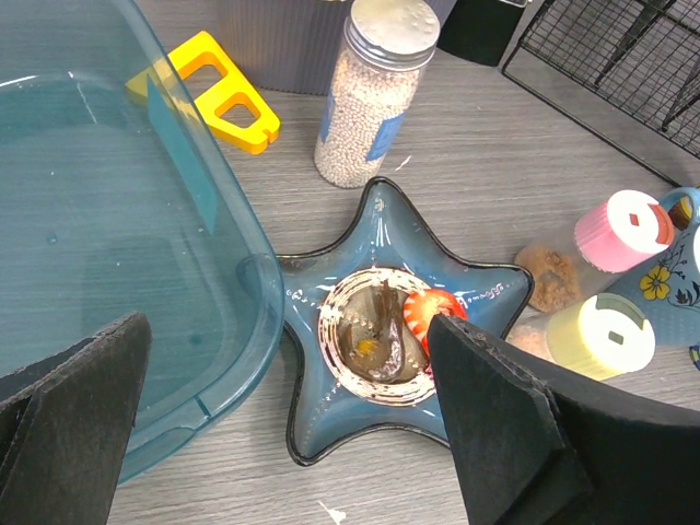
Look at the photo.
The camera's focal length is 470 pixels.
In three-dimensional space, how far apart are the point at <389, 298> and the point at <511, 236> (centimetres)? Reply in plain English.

The real-world distance between the point at <389, 298> and the point at <511, 236> is approximately 13.9cm.

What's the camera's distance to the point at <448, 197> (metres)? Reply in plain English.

The point at <448, 197> has a depth from the camera of 0.433m.

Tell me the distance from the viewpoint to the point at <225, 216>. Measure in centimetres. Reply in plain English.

The camera is separated from the point at <225, 216> by 29.8cm.

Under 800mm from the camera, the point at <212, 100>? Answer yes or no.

yes

